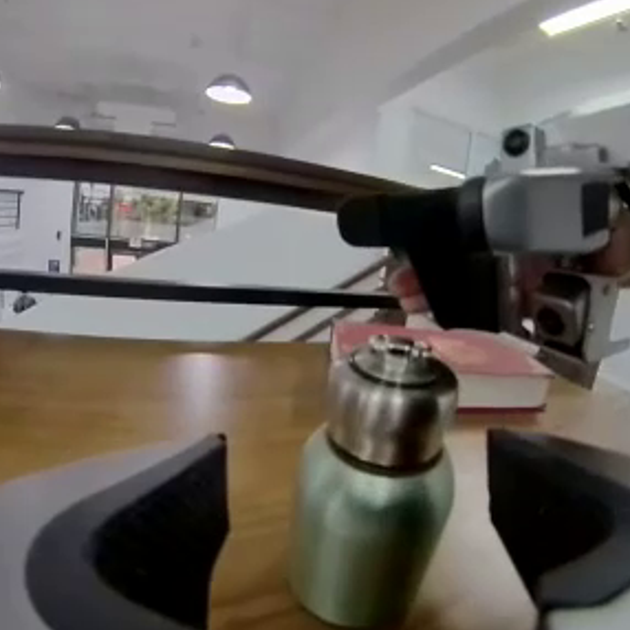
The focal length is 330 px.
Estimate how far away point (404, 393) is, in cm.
11.1
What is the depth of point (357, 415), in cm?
11.3
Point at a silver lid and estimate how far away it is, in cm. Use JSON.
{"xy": [388, 397], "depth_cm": 11.0}
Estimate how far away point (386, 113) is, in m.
3.209
